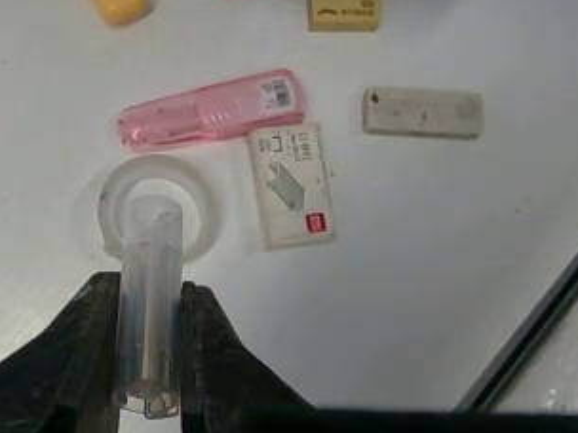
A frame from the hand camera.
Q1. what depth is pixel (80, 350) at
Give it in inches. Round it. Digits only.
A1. 4

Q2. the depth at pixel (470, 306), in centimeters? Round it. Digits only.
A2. 35

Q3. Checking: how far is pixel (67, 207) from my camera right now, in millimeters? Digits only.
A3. 325

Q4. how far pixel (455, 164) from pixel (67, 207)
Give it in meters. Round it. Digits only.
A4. 0.18

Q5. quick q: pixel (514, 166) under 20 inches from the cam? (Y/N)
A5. Y

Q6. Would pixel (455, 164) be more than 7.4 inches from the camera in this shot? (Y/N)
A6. Y

